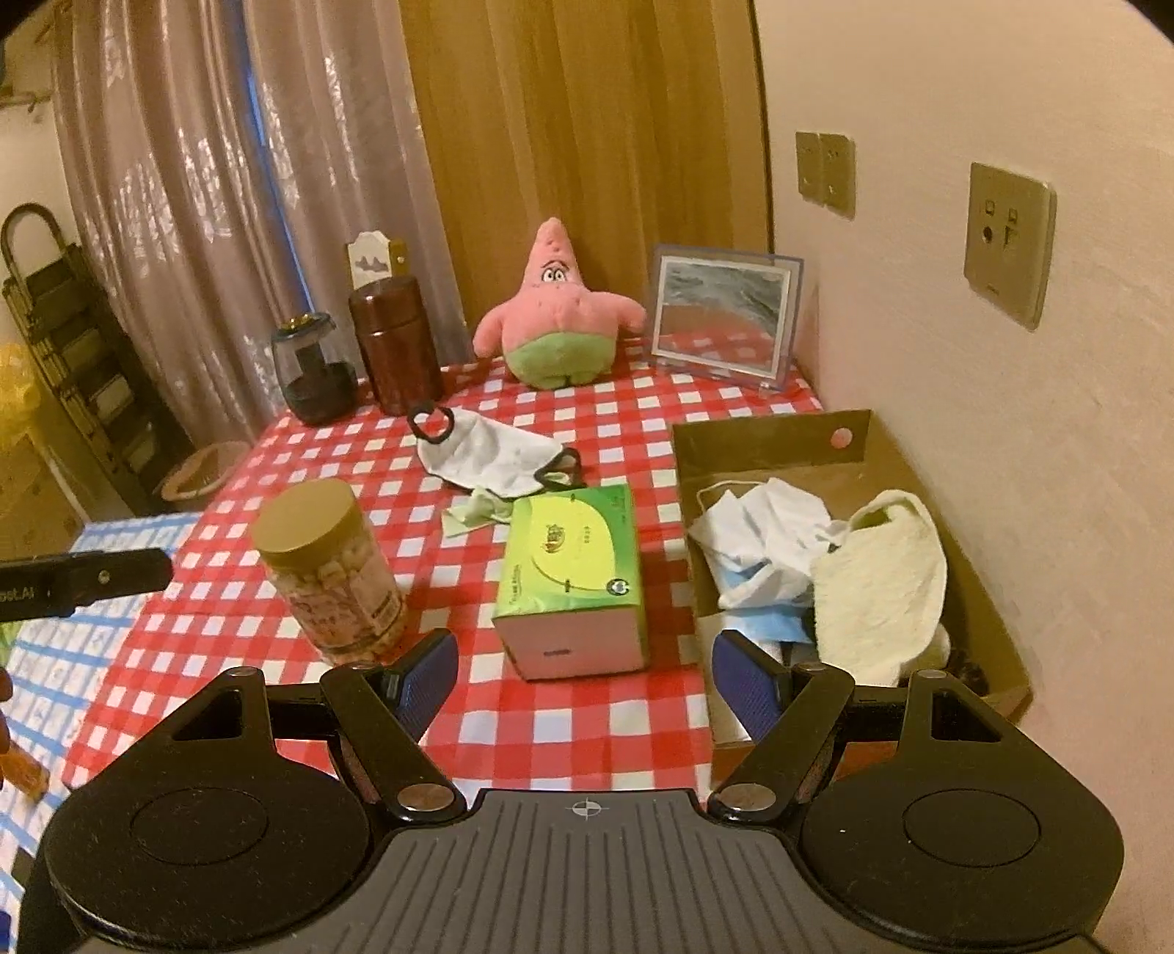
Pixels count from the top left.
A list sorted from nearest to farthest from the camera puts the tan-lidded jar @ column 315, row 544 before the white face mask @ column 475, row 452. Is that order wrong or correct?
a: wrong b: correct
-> b
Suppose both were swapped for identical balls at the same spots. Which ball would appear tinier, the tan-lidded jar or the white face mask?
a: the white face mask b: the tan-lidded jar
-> a
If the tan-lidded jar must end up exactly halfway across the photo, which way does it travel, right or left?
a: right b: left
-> a
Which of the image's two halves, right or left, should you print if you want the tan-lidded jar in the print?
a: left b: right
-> a
